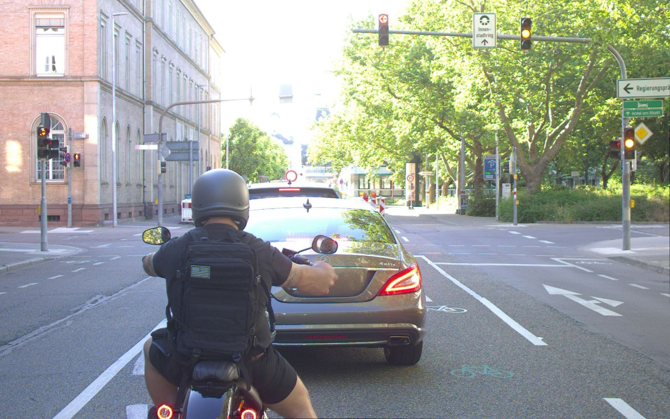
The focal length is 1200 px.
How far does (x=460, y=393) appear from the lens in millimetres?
8932

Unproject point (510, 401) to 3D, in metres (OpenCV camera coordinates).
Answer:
(1.29, 1.41, 8.67)

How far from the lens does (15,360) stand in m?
11.1

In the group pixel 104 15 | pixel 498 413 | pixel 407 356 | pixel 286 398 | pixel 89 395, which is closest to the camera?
pixel 286 398

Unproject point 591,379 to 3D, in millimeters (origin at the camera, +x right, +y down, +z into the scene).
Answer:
(2109, 1407, 9749)

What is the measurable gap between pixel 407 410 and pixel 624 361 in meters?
3.21

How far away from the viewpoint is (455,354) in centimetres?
1110

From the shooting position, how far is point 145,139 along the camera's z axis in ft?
189

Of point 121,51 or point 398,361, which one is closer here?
point 398,361

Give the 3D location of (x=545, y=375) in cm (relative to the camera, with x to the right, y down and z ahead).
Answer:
(177, 140, 993)

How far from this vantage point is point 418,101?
71.9 m

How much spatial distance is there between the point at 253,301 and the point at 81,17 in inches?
1780

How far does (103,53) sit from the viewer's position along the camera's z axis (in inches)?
1901

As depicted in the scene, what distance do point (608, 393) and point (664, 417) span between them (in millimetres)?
876

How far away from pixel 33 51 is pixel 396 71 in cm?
3139

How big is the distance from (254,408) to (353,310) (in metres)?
4.26

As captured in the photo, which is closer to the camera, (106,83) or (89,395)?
(89,395)

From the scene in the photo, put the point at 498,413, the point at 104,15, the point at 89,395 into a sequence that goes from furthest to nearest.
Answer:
the point at 104,15, the point at 89,395, the point at 498,413

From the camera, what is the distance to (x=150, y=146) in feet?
171

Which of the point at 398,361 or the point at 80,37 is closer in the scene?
the point at 398,361

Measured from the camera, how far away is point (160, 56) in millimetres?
60716

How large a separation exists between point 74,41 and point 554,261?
28.2 m

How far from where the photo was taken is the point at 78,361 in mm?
10749
